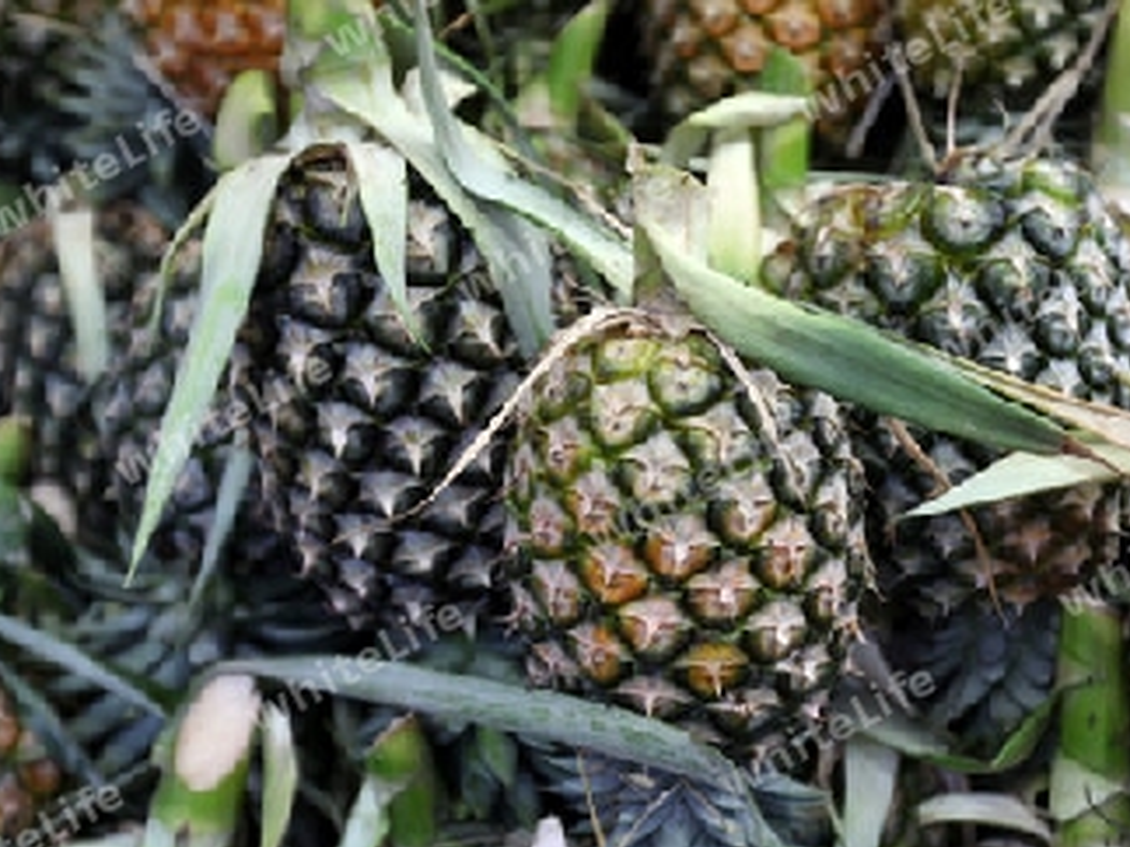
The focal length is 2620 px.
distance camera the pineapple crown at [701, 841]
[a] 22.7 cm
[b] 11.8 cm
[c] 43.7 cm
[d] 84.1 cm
d

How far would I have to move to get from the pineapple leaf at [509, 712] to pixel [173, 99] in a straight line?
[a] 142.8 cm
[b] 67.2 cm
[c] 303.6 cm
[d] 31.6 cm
d

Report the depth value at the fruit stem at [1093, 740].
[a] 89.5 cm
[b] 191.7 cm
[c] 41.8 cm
a

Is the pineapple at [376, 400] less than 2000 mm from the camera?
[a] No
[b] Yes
b

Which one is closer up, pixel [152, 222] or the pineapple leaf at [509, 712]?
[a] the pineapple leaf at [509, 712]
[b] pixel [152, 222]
a

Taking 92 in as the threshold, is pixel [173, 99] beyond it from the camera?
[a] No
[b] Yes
a

